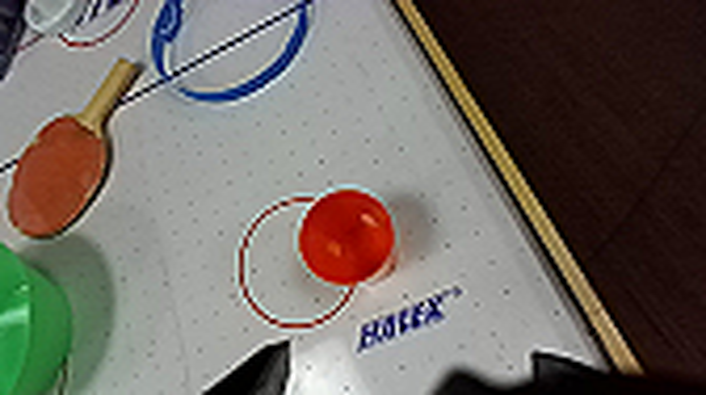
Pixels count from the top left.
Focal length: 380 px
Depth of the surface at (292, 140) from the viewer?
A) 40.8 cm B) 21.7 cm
A)
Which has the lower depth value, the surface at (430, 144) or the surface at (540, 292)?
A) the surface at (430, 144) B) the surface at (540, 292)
B)
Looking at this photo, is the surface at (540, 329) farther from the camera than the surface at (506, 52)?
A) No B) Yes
A)
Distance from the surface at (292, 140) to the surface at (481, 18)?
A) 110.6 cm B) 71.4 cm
A)
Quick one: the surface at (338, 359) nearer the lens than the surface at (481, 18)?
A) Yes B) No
A)
